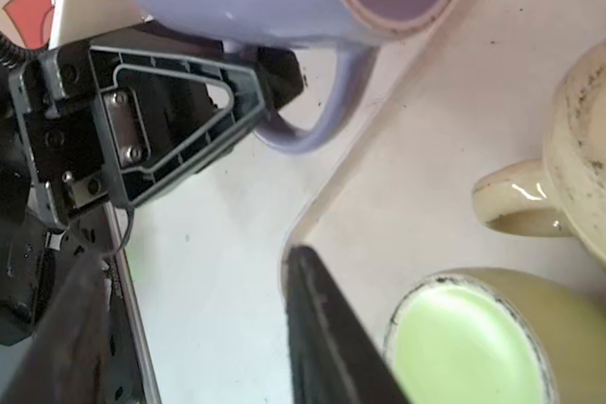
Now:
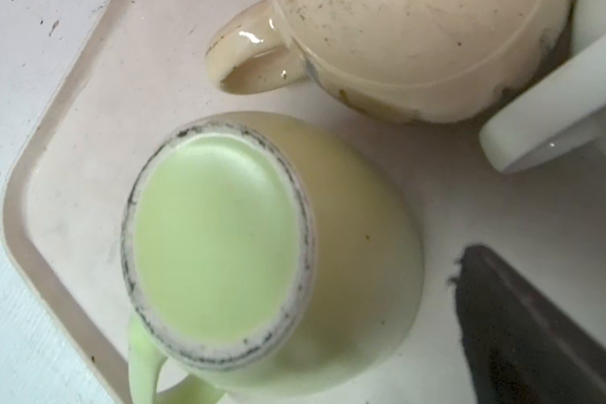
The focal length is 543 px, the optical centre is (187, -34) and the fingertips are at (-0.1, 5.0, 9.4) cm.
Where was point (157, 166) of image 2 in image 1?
[415, 301]
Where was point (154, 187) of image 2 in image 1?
[412, 317]
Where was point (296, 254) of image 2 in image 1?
out of view
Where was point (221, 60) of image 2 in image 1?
[488, 205]
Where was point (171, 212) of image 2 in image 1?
[426, 344]
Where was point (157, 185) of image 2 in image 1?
[414, 317]
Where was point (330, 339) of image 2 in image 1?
out of view
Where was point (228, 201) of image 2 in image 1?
[476, 356]
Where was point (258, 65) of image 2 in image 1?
[528, 215]
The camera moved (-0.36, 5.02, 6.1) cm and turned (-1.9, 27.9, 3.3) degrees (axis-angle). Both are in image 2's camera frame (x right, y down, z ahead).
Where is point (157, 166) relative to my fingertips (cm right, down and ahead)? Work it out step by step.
Same point in image 1: (415, 301)
Lens distortion: small, but non-square pixels can throw off triangulation
Depth ≈ 16.0 cm
Right of the camera ≈ -0.9 cm
Down from the camera ≈ 5.5 cm
Offset = (right, down, depth) - fingertips = (-0.9, 5.5, 16.0) - (-0.1, 5.0, 9.4) = (-0.8, 0.5, 6.6) cm
Between the fingers? no
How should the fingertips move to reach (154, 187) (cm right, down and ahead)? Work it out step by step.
Same point in image 1: (412, 317)
Lens distortion: small, but non-square pixels can throw off triangulation
Depth ≈ 15.8 cm
Right of the camera ≈ -0.9 cm
Down from the camera ≈ 6.0 cm
Offset = (right, down, depth) - fingertips = (-0.9, 6.0, 15.8) - (-0.1, 5.0, 9.4) = (-0.8, 1.0, 6.4) cm
Between the fingers? no
